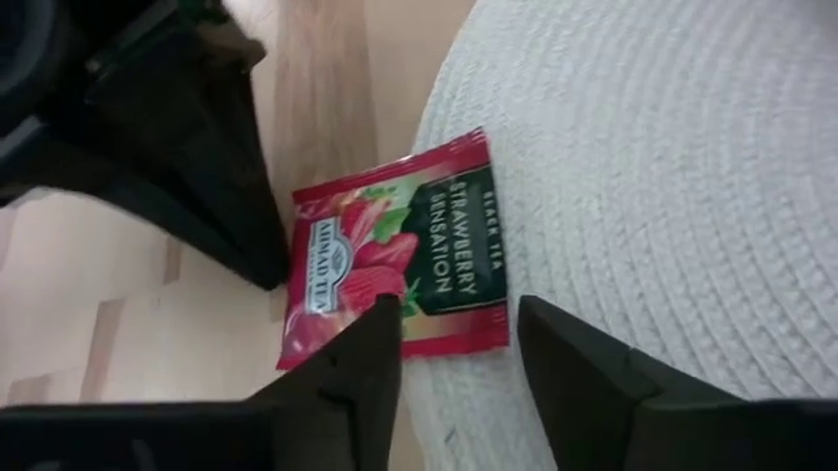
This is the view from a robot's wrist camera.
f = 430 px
<question>How far must I push the gripper forward so the fingertips line up with the red tea sachet at [397, 226] (centimeters)? A rough figure will do. Answer in JSON.</question>
<answer>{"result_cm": 3}</answer>
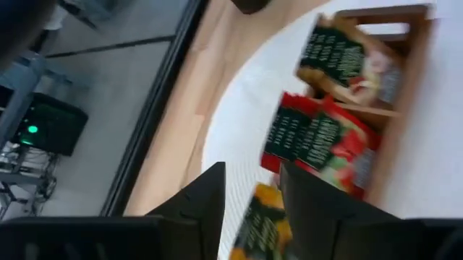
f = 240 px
<question>How far must I push the gripper forward so the fingertips line up with the brown wooden box at [386, 121] (centimeters)? A rough figure will do. Answer in JSON.</question>
<answer>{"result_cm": 7}</answer>
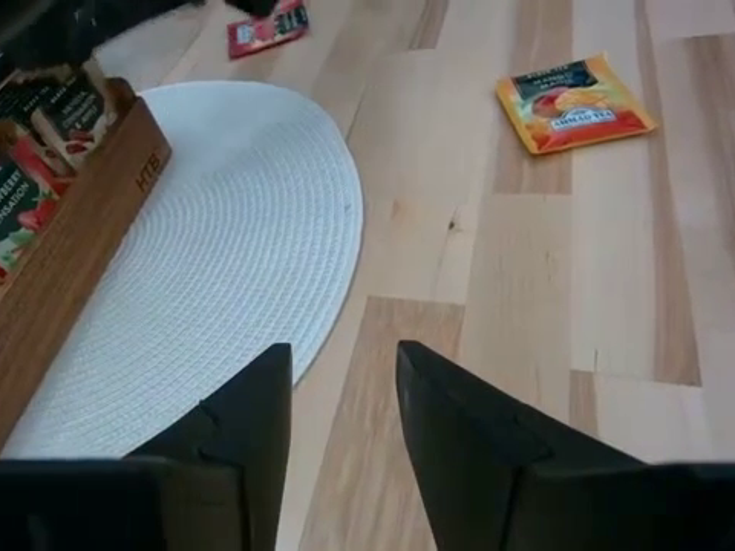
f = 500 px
<question>How far must I push the gripper forward so the fingertips line up with the yellow-orange paper tea sachet at [571, 107] (centimeters)? A rough figure will do. Answer in JSON.</question>
<answer>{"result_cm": 21}</answer>
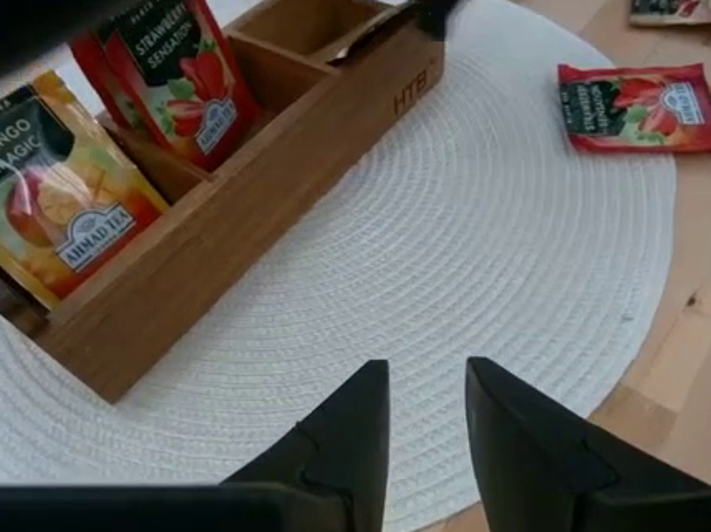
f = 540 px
<question>How far must I push the gripper forward so the fingertips line up with the red strawberry tea sachet at [633, 110] (centimeters)? A rough figure will do. Answer in JSON.</question>
<answer>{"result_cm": 19}</answer>
